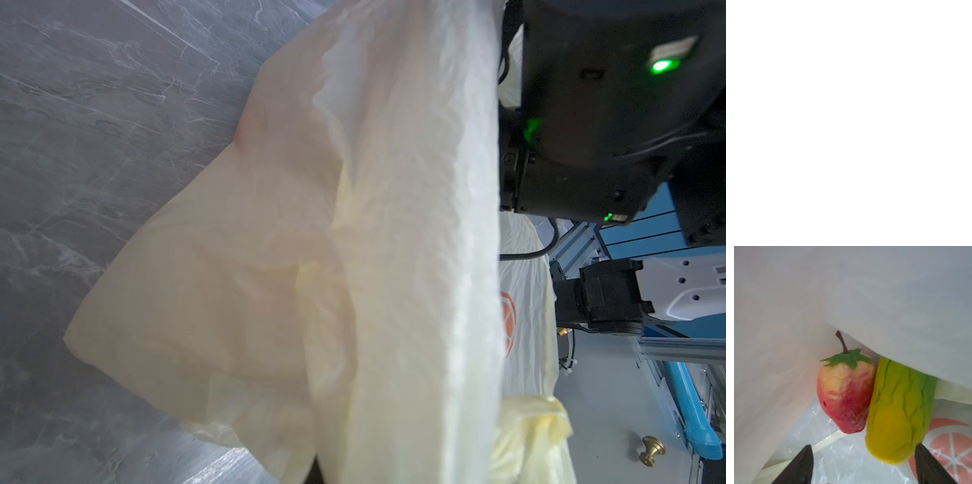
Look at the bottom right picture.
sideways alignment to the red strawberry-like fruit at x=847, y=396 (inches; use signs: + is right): -0.5
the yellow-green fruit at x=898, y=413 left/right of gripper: right
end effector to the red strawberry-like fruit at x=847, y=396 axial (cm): 3.8
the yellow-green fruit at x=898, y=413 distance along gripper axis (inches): 0.9
